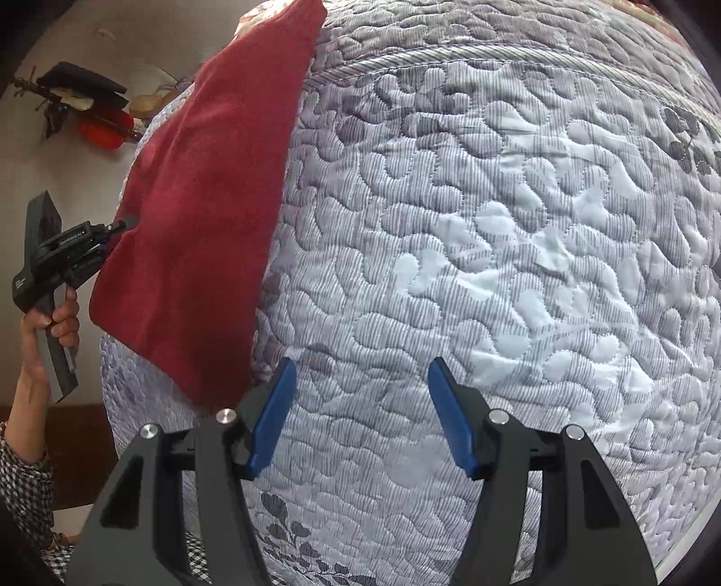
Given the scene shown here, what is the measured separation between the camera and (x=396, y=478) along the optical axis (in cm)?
13.2

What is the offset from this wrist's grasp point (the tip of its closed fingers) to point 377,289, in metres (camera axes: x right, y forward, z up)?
(0.007, 0.017, 0.041)

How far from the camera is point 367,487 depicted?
13.8cm

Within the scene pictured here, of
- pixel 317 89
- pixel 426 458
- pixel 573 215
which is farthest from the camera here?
pixel 317 89

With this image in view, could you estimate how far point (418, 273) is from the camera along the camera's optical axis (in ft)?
0.459

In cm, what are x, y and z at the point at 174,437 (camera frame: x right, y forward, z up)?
(-6.4, 7.0, -4.8)

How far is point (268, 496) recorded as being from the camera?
0.168 meters

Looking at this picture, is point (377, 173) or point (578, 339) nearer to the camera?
point (578, 339)

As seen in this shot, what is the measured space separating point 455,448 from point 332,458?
98mm

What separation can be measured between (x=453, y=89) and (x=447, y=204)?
75 millimetres

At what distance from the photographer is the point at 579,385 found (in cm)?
9.7

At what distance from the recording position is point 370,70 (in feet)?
0.464

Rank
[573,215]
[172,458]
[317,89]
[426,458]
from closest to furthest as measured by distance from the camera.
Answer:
[172,458] → [573,215] → [426,458] → [317,89]

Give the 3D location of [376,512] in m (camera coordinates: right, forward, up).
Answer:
(0.009, 0.136, -0.135)

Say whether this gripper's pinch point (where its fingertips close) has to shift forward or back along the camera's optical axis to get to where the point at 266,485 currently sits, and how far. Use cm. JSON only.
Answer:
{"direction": "forward", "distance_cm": 3.9}

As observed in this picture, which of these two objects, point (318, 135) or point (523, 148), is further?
point (318, 135)

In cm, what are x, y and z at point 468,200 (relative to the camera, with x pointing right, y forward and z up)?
(5.4, 12.7, 5.0)

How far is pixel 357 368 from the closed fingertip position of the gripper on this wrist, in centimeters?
1.8

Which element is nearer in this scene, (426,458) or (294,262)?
(426,458)

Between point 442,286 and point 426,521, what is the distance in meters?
0.138

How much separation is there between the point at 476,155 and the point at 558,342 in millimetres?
102

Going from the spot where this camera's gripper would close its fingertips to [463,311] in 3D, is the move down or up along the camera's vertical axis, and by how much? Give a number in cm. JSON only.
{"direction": "up", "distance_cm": 3.0}

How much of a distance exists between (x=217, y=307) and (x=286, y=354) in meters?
0.052

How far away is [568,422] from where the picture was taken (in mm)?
97

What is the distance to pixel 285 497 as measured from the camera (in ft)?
0.535

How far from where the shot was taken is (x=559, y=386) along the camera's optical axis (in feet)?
0.337

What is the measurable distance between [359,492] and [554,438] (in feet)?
0.404
